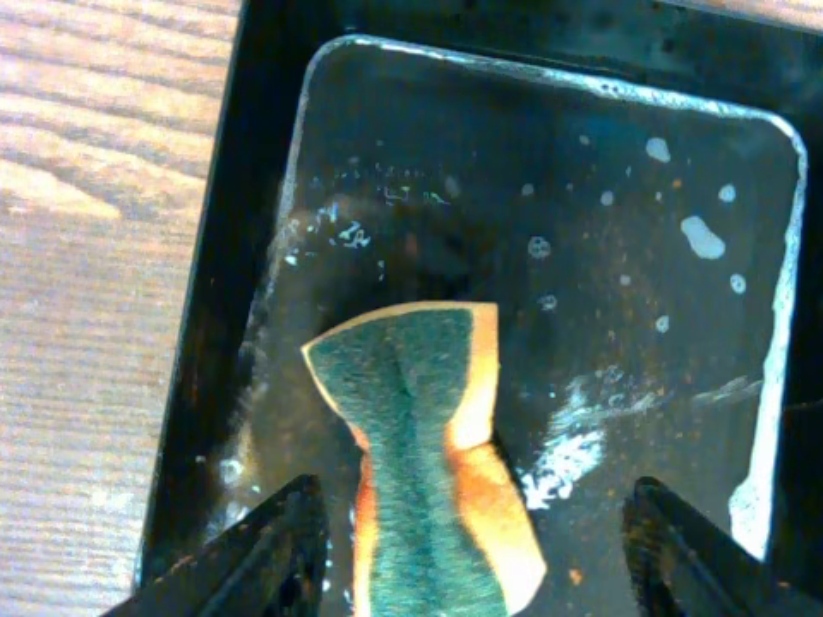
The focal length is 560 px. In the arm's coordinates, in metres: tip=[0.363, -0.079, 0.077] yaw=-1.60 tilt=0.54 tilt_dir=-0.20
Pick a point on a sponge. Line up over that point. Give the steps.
Sponge: pixel (405, 362)
Going straight down, the gripper lands at: (451, 451)
Gap right in the image: about -0.013 m
Gap up in the image: about 0.023 m
Image right, in the arm's axes = (cos(yaw), sin(yaw)) = (cos(-1.60), sin(-1.60)) = (-0.029, -1.000)
Image up, in the arm's axes = (-sin(yaw), cos(yaw)) = (1.000, -0.029)
Move = gap right * image right + gap up * image up = -0.013 * (-0.029, -1.000) + 0.023 * (1.000, -0.029) = (0.023, 0.012) m
New position = tip + move = (0.363, -0.079) + (0.023, 0.012) = (0.386, -0.067) m
Distance to move = sqrt(0.023^2 + 0.012^2) = 0.026 m
Lined up before the move (within 0.02 m)? 0.026 >= 0.02, so no
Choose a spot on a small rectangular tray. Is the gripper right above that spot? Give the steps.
Small rectangular tray: pixel (576, 251)
Going straight down, the gripper lands at: (451, 451)
Gap right in the image: about 0.041 m
Gap up in the image: about 0.059 m
Image right, in the arm's axes = (cos(yaw), sin(yaw)) = (cos(-1.60), sin(-1.60)) = (-0.029, -1.000)
Image up, in the arm's axes = (-sin(yaw), cos(yaw)) = (1.000, -0.029)
Move = gap right * image right + gap up * image up = 0.041 * (-0.029, -1.000) + 0.059 * (1.000, -0.029) = (0.058, -0.043) m
New position = tip + move = (0.363, -0.079) + (0.058, -0.043) = (0.421, -0.122) m
Distance to move = sqrt(0.058^2 + (-0.043)^2) = 0.072 m
Lined up (within 0.02 m)? 0.072 >= 0.02, so no
